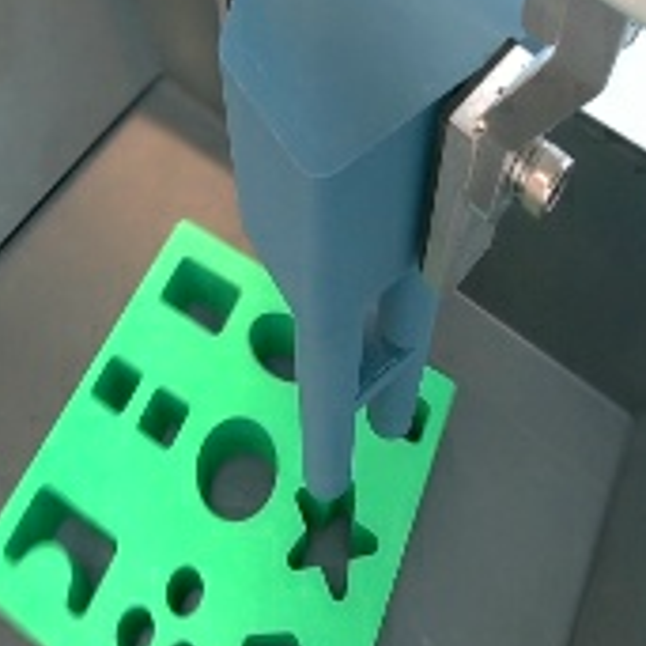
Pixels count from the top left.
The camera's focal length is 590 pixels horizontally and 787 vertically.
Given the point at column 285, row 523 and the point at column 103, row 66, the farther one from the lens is the point at column 103, row 66.
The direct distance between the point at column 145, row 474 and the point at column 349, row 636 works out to 147 mm.
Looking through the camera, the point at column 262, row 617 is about 354 mm away.
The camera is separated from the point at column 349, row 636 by 352 mm.
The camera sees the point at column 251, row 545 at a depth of 369 mm.
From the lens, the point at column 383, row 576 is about 365 mm away.
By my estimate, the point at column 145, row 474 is 383 mm from the camera.
